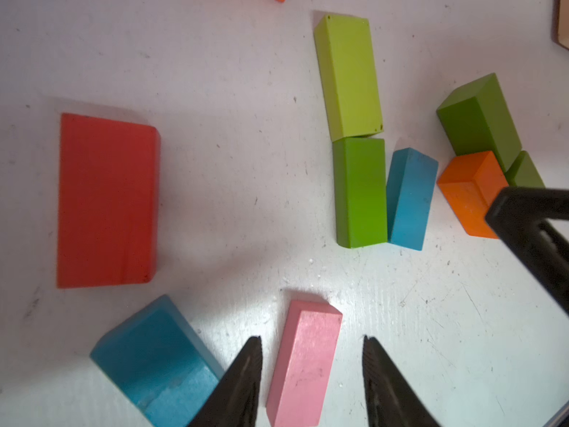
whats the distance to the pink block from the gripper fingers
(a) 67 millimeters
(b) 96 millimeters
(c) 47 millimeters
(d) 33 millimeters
c
